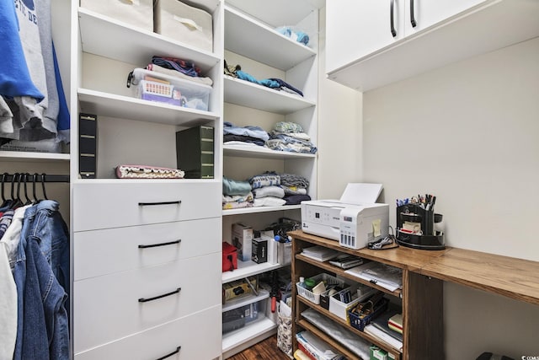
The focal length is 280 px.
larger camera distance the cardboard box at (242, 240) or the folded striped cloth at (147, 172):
cardboard box
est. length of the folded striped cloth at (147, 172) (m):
0.3
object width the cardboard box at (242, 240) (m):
0.1
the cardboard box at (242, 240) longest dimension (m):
0.2
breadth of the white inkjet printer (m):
0.4
